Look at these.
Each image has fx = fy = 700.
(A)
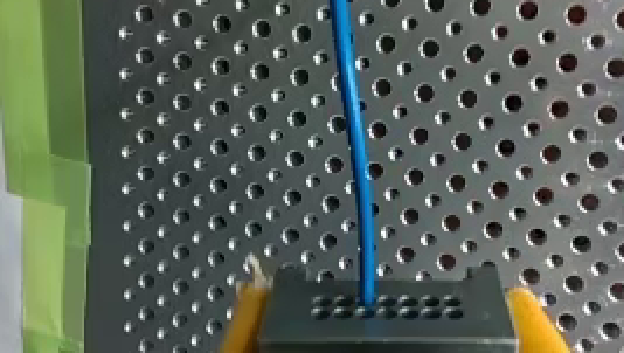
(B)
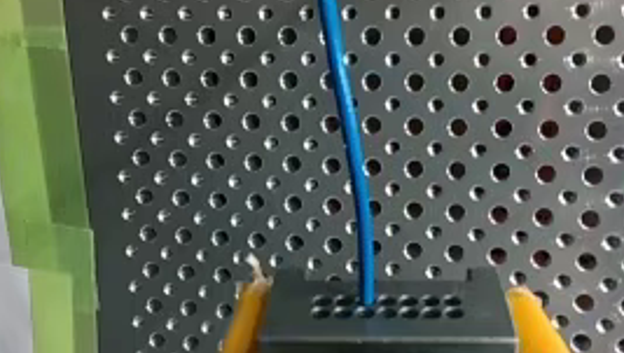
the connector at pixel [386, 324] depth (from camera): 10.4 centimeters
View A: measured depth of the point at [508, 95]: 30.8 centimeters
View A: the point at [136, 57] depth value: 36.1 centimeters
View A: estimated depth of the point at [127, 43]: 36.0 centimeters
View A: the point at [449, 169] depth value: 32.4 centimeters
